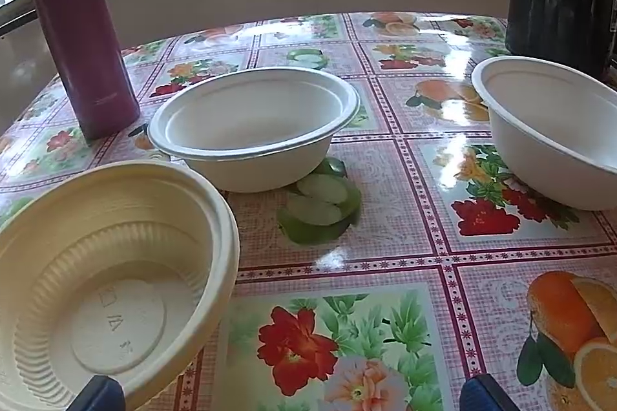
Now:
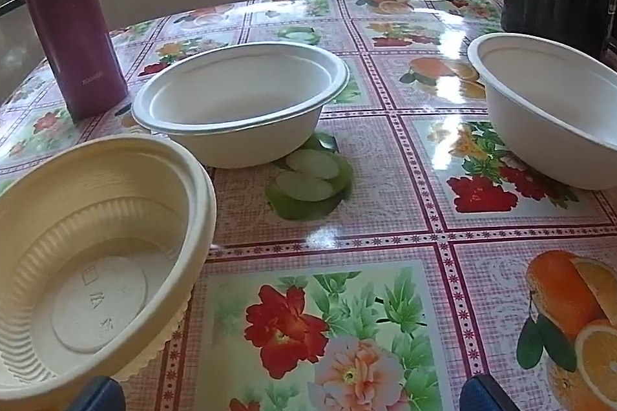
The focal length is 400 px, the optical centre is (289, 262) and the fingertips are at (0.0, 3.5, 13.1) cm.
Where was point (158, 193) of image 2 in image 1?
[174, 218]
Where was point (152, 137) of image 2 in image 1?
[169, 164]
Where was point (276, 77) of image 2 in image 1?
[287, 102]
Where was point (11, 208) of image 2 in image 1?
[28, 228]
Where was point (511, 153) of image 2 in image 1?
[514, 176]
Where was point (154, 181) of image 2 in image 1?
[170, 207]
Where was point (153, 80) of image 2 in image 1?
[167, 104]
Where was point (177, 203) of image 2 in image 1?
[195, 229]
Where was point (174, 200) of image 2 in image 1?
[191, 226]
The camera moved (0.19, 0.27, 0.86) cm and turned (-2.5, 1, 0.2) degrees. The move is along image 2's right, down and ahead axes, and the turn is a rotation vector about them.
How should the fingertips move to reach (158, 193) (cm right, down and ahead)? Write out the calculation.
Match in image 1: (174, 218)
Lens distortion: small
Corrected for the turn = (174, 218) rotated by (2.5, -1, -0.2) degrees = (166, 200)
Shift in x = 166 - 158 = 8 px, too small to triangulate
Depth by eye ≈ 18.5 cm
Right of the camera ≈ -6.4 cm
Down from the camera ≈ -3.3 cm
Offset = (right, down, depth) - fingertips = (-6.4, -3.3, 18.5) - (0.0, 3.5, 13.1) = (-6.4, -6.8, 5.4) cm
Between the fingers? no
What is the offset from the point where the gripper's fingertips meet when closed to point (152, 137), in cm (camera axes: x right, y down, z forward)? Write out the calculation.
Match in image 1: (169, 164)
Lens distortion: too large to triangulate
Depth by eye ≈ 17.7 cm
Right of the camera ≈ -6.6 cm
Down from the camera ≈ -5.9 cm
Offset = (right, down, depth) - fingertips = (-6.6, -5.9, 17.7) - (0.0, 3.5, 13.1) = (-6.6, -9.4, 4.6) cm
Between the fingers? no
